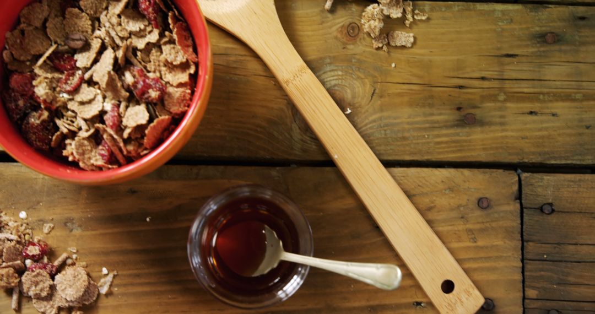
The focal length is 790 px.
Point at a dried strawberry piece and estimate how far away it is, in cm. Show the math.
Pixel: (38, 129)
Endpoints: (35, 111), (42, 150)
Apparent size = sqrt((42 - 35)^2 + (150 - 111)^2) = 40 px
Physical size: about 2.3 cm
Depth = focal length * physical size / apparent size = 790 * 2.3 / 40 = 45.4 cm
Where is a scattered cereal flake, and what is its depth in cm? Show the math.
Pixel: (104, 67)
Endpoints: (98, 82), (111, 48)
Apparent size = sqrt((111 - 98)^2 + (82 - 48)^2) = 36 px
Physical size: about 2.1 cm
Depth = focal length * physical size / apparent size = 790 * 2.1 / 36 = 46.1 cm
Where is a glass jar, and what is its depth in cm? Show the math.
Pixel: (245, 211)
Endpoints: (246, 308), (252, 184)
Apparent size = sqrt((252 - 246)^2 + (308 - 184)^2) = 124 px
Physical size: about 8.0 cm
Depth = focal length * physical size / apparent size = 790 * 8.0 / 124 = 51.0 cm
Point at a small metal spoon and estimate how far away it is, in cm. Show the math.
Pixel: (341, 268)
Endpoints: (265, 252), (400, 280)
Apparent size = sqrt((400 - 265)^2 + (280 - 252)^2) = 138 px
Physical size: about 7.8 cm
Depth = focal length * physical size / apparent size = 790 * 7.8 / 138 = 44.7 cm
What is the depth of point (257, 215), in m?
0.53
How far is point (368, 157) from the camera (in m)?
0.52
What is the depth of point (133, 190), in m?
0.52
